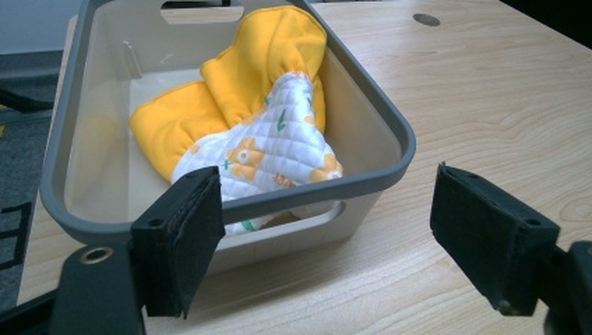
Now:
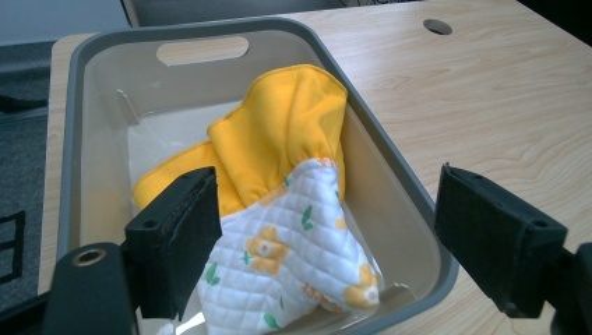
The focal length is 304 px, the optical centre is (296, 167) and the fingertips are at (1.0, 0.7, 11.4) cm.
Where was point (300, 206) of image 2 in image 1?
[277, 114]
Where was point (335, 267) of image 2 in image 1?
[303, 154]
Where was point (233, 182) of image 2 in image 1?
[220, 108]
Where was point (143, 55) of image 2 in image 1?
[148, 8]
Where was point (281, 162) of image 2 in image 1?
[262, 84]
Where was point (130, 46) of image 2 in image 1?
[136, 1]
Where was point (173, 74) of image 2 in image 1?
[175, 33]
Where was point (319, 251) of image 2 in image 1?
[289, 143]
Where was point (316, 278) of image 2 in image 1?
[285, 166]
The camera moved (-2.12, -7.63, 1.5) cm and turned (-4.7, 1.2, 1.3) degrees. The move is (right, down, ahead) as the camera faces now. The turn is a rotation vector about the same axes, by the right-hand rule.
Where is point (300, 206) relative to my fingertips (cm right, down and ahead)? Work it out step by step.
Match in image 1: (277, 114)
Lens distortion: small
Corrected for the turn = (277, 114) rotated by (4.7, -1.2, -1.3) degrees = (269, 88)
Shift in y = 88 − 206 = -118 px
Pixels from centre = 88 − 167 = -79 px
Depth = (focal length × move down − pixels from centre × move ahead) / shift = (304 × (-7.63) − (-79) × 1.5) / (-118) = (-2319.52 − (-118.5)) / (-118) = -2201.02 / (-118) = 18.7 cm
Right of the camera = (x − centre x) × depth / focal length = (300 − 296) × 18.7 / 304 = 0.2 cm
Down from the camera = (y − centre y) × depth / focal length = (206 − 167) × 18.7 / 304 = 2.4 cm
Offset = (right, down, depth) − fingertips = (0.2, 2.4, 18.7) − (1.0, 0.7, 11.4) = (-0.8, 1.7, 7.3) cm
Is that point where the fingertips would close? no
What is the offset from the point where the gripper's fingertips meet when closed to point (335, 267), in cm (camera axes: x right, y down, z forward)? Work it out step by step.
Match in image 1: (303, 154)
Lens distortion: small
Corrected for the turn = (303, 154) rotated by (4.7, -1.2, -1.3) degrees = (296, 129)
Shift in y = 129 − 267 = -138 px
Pixels from centre = 129 − 167 = -38 px
Depth = (focal length × move down − pixels from centre × move ahead) / shift = (304 × (-7.63) − (-38) × 1.5) / (-138) = (-2319.52 − (-57)) / (-138) = -2262.52 / (-138) = 16.4 cm
Right of the camera = (x − centre x) × depth / focal length = (335 − 296) × 16.4 / 304 = 2.1 cm
Down from the camera = (y − centre y) × depth / focal length = (267 − 167) × 16.4 / 304 = 5.4 cm
Offset = (right, down, depth) − fingertips = (2.1, 5.4, 16.4) − (1.0, 0.7, 11.4) = (1.1, 4.7, 5.0) cm
Is that point where the fingertips would close? no
